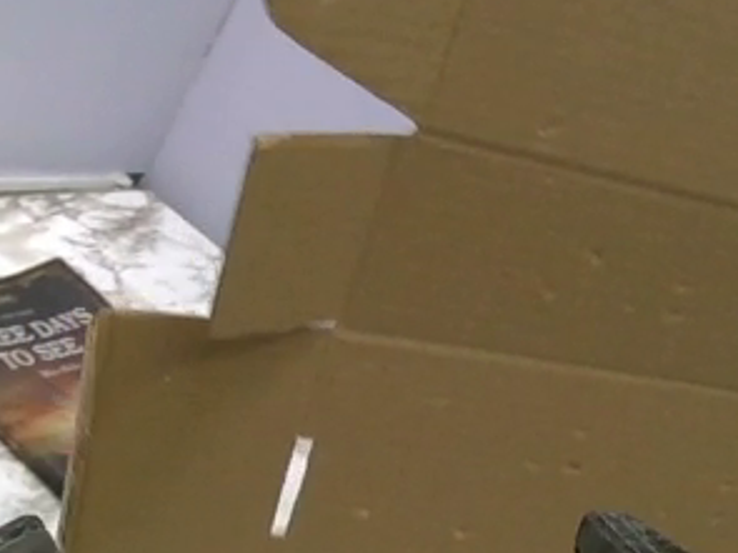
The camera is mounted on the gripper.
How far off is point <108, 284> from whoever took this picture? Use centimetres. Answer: 74.0 centimetres
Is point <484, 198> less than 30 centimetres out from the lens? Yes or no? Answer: yes
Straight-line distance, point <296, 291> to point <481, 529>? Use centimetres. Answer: 8.6 centimetres
